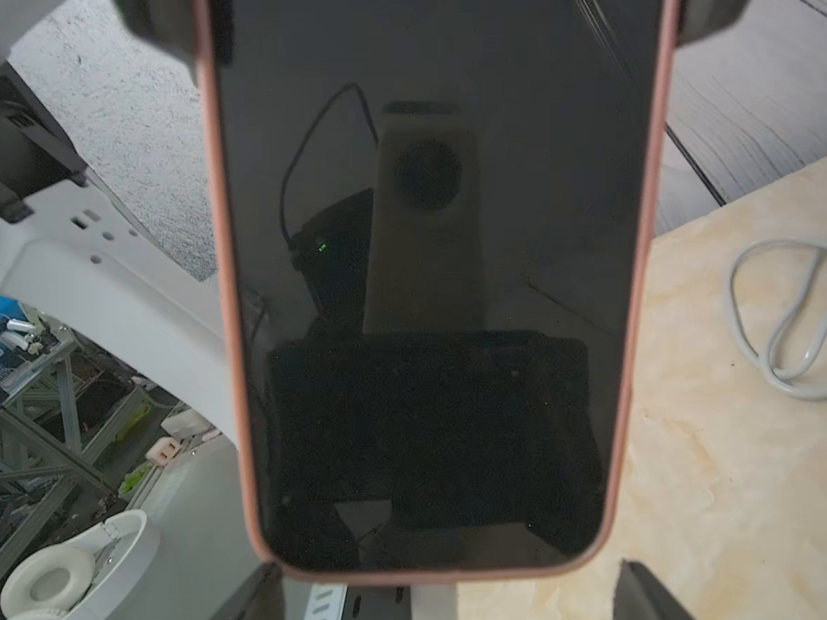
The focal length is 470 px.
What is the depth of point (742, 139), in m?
0.517
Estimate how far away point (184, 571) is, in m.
0.515
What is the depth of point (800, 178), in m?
0.468
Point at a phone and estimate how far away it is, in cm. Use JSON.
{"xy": [439, 6], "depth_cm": 7.3}
